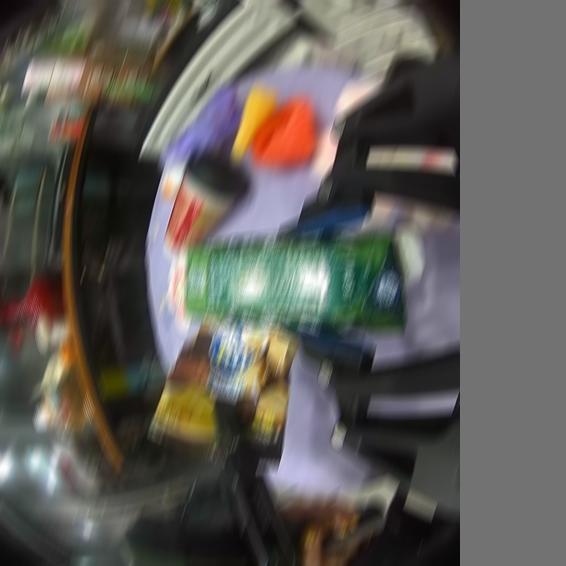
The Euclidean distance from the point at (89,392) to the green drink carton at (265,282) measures 69.6 cm.
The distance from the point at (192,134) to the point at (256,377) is 29.0 cm.
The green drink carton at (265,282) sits 9.9 cm from the camera.
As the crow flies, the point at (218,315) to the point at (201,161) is 20.7 cm.
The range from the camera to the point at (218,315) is 11.4 cm.
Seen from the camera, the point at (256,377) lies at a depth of 14.9 cm.
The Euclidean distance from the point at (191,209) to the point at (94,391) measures 64.0 cm.
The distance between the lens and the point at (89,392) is 50.7 cm.
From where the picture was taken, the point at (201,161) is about 23.6 cm away.
